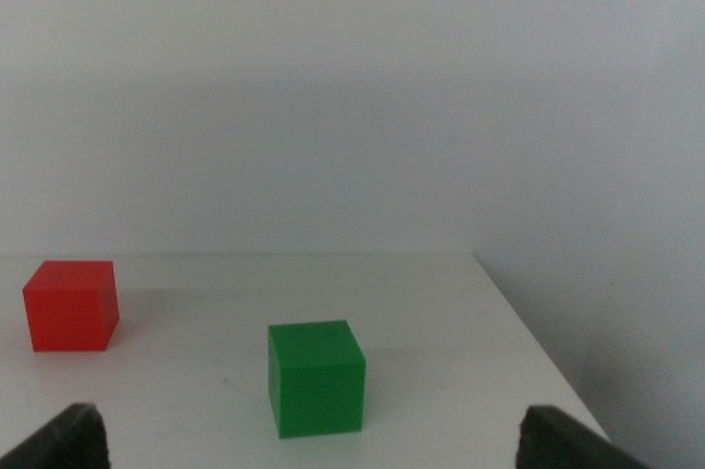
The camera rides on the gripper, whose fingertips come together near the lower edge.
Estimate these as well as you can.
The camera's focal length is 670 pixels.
the red cube at pixel (72, 286) left or right of hand: left
the green cube at pixel (317, 360) left or right of hand: right
measured depth of the green cube at pixel (317, 360) (mm): 393
